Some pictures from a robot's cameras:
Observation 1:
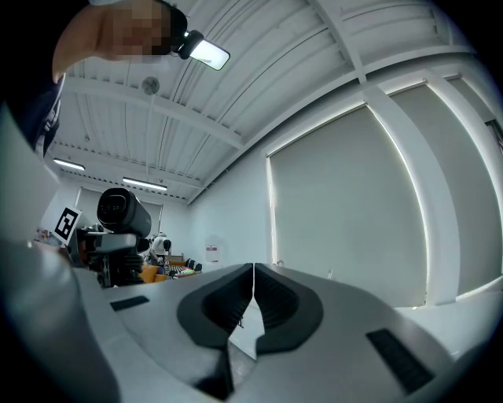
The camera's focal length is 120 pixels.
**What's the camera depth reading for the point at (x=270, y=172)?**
roughly 6.2 feet

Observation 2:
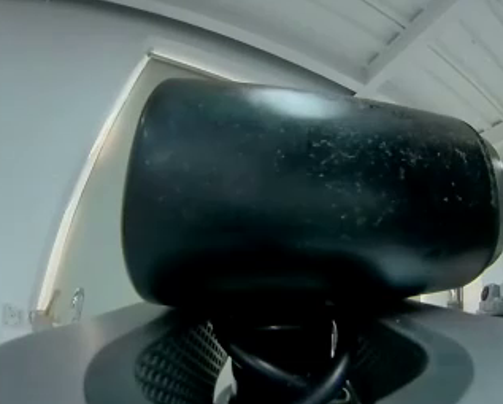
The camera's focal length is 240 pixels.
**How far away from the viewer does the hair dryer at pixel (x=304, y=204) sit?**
roughly 0.2 feet

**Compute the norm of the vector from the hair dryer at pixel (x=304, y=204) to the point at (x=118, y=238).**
roughly 4.8 feet

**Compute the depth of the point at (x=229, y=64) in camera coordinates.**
roughly 5.4 feet

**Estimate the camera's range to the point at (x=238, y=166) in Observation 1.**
roughly 7.7 feet

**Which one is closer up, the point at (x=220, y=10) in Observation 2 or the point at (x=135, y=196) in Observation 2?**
the point at (x=135, y=196) in Observation 2

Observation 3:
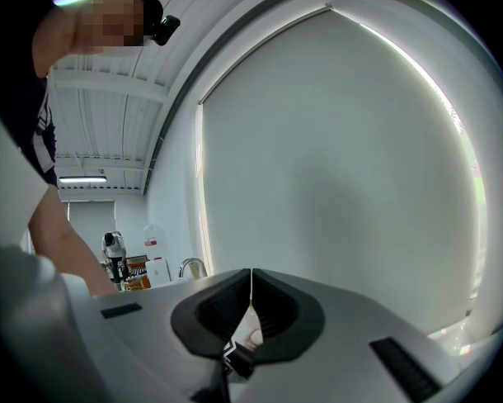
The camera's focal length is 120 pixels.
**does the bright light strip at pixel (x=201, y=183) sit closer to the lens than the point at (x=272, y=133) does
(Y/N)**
N

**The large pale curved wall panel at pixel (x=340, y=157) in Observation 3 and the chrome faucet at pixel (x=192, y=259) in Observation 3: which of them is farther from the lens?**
the chrome faucet

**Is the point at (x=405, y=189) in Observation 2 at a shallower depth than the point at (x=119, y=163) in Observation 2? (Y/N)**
Y

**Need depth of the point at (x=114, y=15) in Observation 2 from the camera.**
roughly 4.6 feet

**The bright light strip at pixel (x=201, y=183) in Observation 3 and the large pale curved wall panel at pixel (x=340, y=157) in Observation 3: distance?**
roughly 3.2 feet

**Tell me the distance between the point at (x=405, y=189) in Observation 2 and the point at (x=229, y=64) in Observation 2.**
roughly 6.3 feet

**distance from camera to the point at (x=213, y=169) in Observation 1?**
roughly 9.2 feet

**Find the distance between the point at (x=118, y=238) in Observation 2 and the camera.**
roughly 4.3 feet

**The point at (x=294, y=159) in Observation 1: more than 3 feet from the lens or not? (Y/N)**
Y

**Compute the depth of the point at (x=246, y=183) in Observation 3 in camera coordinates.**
roughly 2.4 feet

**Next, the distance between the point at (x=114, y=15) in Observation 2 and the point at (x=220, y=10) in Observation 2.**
roughly 2.7 feet

